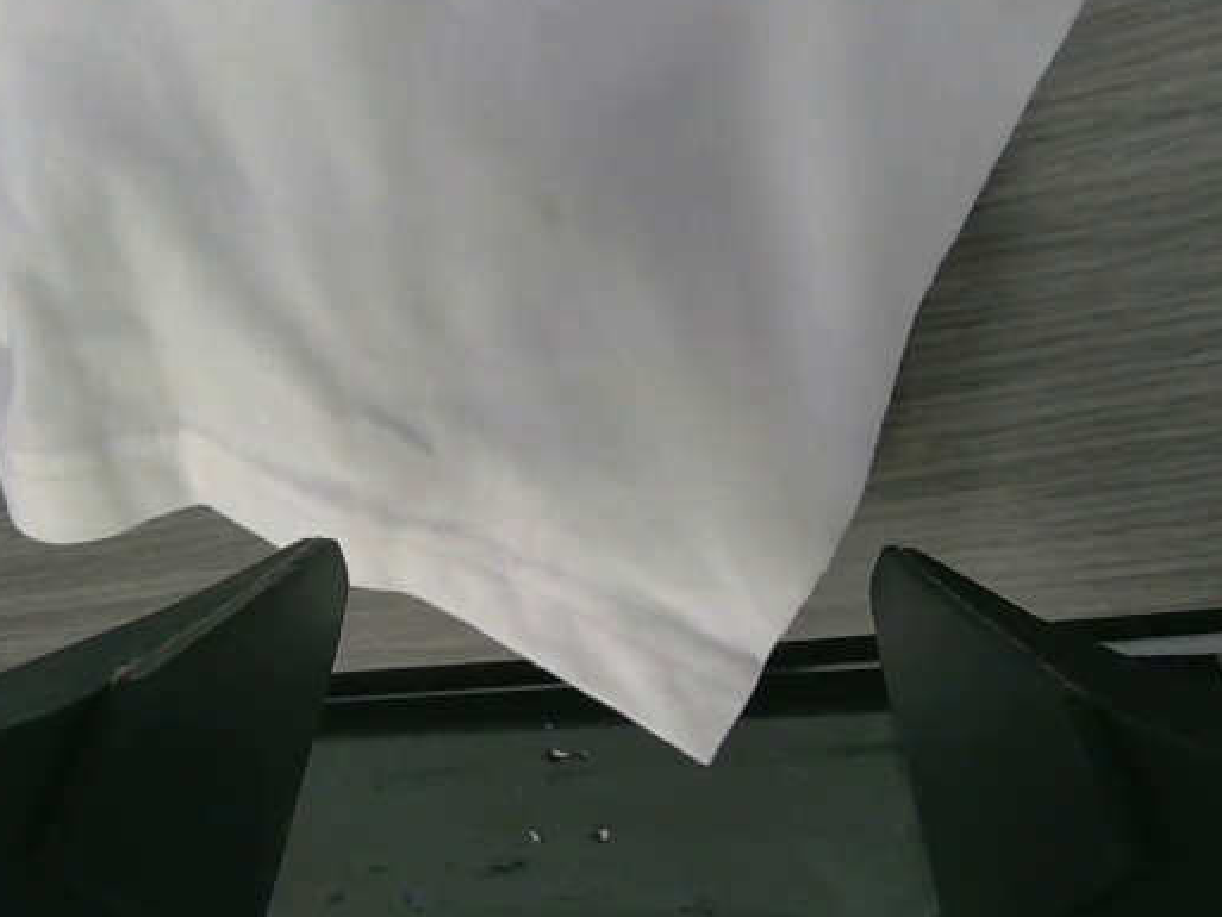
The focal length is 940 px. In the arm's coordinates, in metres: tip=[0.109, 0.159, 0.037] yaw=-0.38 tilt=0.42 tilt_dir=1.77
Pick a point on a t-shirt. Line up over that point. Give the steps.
T-shirt: at (482, 236)
Spot straight below the gripper: (641, 484)
Error right in the picture ≈ -0.028 m
Error up in the picture ≈ 0.045 m
Picture right, in the arm's axes = (cos(yaw), sin(yaw)) = (cos(-0.38), sin(-0.38)) = (0.929, -0.371)
Picture up, in the arm's axes = (-sin(yaw), cos(yaw)) = (0.371, 0.929)
Move = error right * picture right + error up * picture up = -0.028 * (0.929, -0.371) + 0.045 * (0.371, 0.929) = (-0.009, 0.052) m
Goal = tip + move = (0.109, 0.159) + (-0.009, 0.052) = (0.100, 0.211) m
Length of the move = sqrt((-0.009)^2 + 0.052^2) = 0.053 m
Lined up before the move (within 0.02 m)? 0.053 >= 0.02, so no
